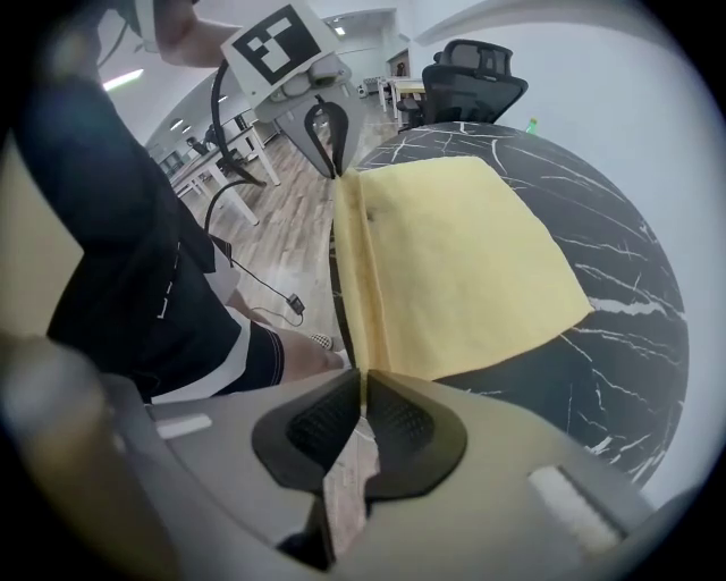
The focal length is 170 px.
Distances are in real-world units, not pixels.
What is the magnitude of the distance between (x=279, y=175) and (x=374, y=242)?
2582mm

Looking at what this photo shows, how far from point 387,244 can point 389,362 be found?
0.103 m

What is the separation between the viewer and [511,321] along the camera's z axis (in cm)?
10.9

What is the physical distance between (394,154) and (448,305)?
0.272 meters

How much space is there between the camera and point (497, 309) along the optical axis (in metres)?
0.115

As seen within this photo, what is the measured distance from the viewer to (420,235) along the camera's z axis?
15.8 cm

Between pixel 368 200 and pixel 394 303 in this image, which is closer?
pixel 394 303

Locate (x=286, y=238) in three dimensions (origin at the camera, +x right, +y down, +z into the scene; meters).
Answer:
(-0.640, -0.380, 1.273)

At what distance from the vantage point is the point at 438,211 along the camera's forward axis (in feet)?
0.555

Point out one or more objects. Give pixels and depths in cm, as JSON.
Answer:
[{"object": "towel", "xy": [455, 260], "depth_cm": 14.2}]

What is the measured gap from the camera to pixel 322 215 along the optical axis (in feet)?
4.323

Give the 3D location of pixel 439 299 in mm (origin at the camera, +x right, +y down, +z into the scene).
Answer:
(58, 10, 129)

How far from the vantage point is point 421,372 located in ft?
0.390

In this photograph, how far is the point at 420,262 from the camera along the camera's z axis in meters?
0.149

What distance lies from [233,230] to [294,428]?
2176 millimetres

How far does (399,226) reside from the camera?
0.540ft

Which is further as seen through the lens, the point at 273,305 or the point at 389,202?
the point at 273,305

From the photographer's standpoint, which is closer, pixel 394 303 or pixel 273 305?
pixel 394 303
